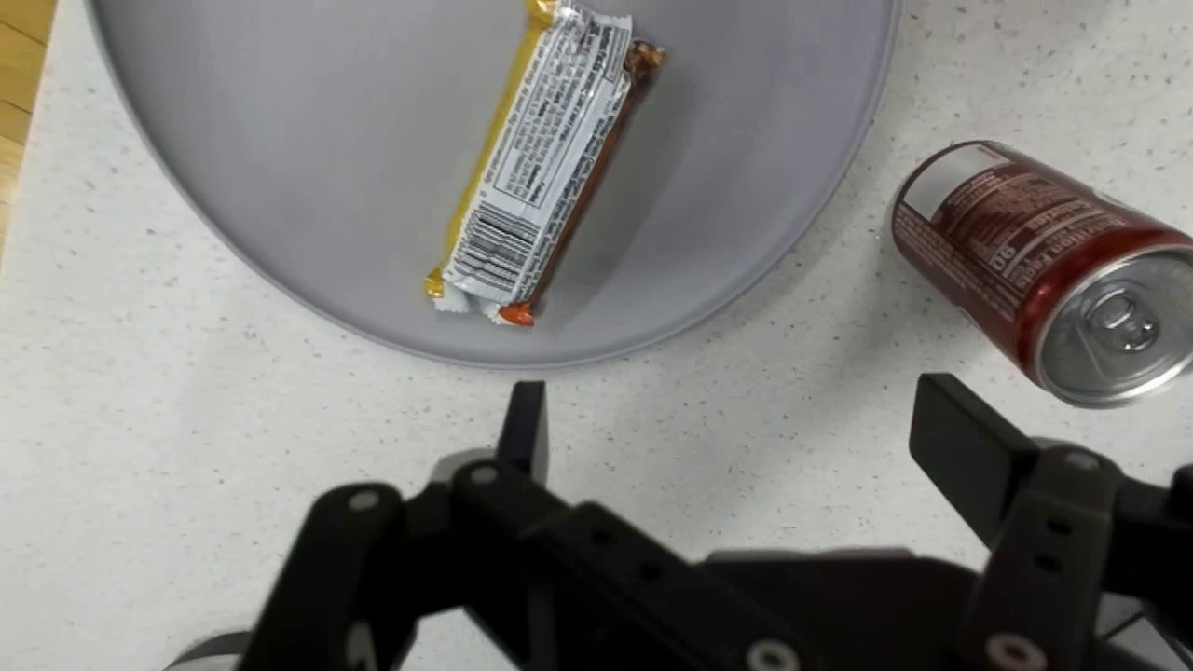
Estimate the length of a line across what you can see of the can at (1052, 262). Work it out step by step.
Actual size ~ 5.8 cm
Opposite edges: (1007, 356), (1089, 187)
Apparent size = sqrt((1089 - 1007)**2 + (356 - 187)**2) = 188 px
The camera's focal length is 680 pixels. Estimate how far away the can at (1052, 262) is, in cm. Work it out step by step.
Depth = focal length * actual size / apparent size = 680 * 5.8 / 188 = 21.0 cm
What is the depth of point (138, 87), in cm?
23.3
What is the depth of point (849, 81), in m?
0.25
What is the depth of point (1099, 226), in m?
0.19
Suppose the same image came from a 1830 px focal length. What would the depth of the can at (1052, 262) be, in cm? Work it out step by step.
Depth = focal length * actual size / apparent size = 1830 * 5.8 / 188 = 56.5 cm
